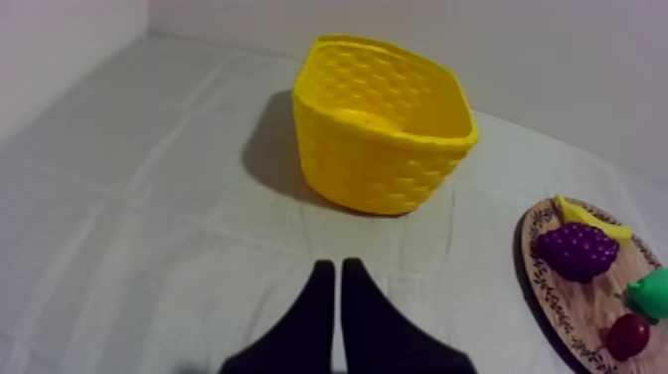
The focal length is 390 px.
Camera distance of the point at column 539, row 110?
67.3 centimetres
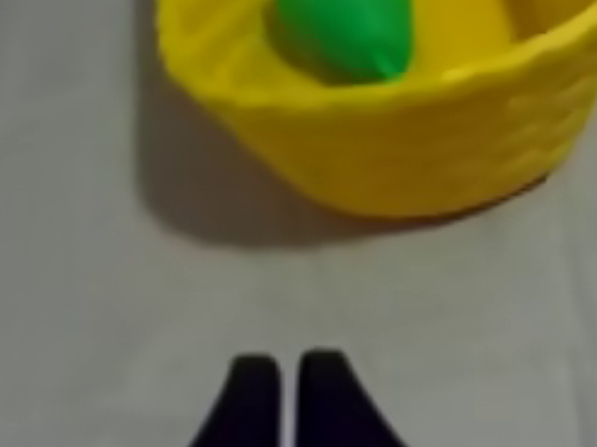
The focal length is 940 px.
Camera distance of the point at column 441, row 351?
38.2 centimetres
